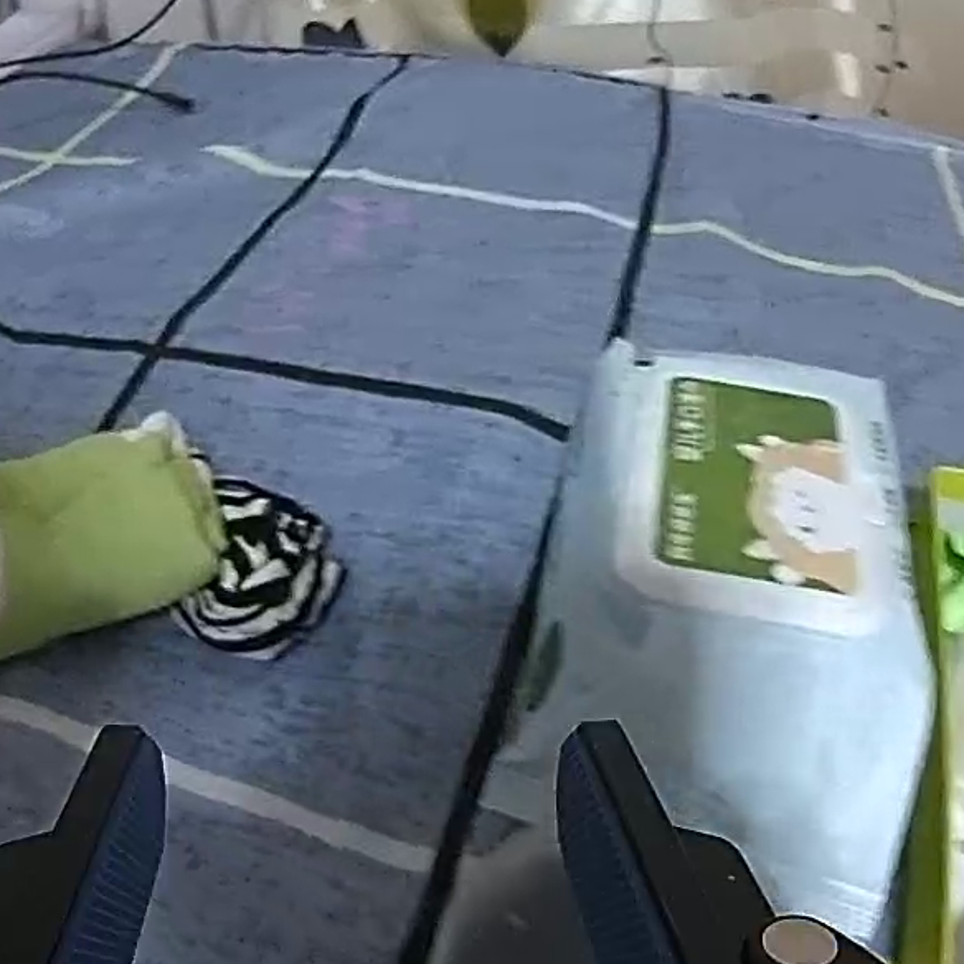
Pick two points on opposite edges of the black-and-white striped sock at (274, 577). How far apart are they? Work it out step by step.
Real size ≈ 3.5 cm
Edge pixels: (222, 562), (341, 597)
Size in pixels = √((341 - 222)² + (597 - 562)²) = 124 px
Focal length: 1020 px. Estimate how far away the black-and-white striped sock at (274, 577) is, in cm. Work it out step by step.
Depth = focal length · real size / size in pixels = 1020 · 3.5 / 124 = 28.8 cm
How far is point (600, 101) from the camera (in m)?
0.526
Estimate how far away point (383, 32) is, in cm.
60.8
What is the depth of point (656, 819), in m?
0.097
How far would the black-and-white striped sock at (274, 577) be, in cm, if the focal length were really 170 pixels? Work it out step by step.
Depth = focal length · real size / size in pixels = 170 · 3.5 / 124 = 4.8 cm
